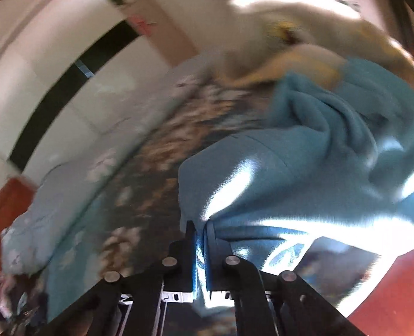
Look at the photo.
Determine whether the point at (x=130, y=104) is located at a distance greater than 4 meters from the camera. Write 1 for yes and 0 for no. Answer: 0
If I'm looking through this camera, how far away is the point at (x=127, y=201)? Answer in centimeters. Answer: 43.8 centimeters
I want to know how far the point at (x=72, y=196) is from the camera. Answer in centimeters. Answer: 73.1 centimeters
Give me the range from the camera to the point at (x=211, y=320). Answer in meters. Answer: 0.153 meters
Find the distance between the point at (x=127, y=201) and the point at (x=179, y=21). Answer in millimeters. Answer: 3452 millimeters
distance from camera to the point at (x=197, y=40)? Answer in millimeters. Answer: 2747 millimeters
